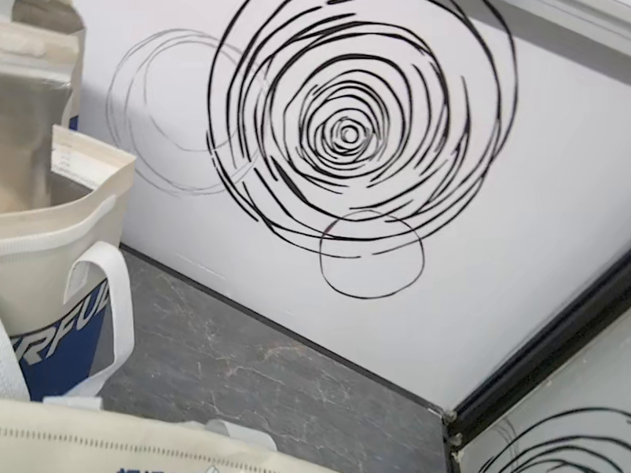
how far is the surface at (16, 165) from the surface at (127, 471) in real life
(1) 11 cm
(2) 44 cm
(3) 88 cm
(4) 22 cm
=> 4
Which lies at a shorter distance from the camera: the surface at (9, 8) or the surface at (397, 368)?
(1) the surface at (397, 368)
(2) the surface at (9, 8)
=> 2
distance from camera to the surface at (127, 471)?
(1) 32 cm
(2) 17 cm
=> 2
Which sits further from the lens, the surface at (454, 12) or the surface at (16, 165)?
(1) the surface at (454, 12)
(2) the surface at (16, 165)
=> 1
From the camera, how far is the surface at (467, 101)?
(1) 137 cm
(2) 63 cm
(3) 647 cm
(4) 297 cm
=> 2
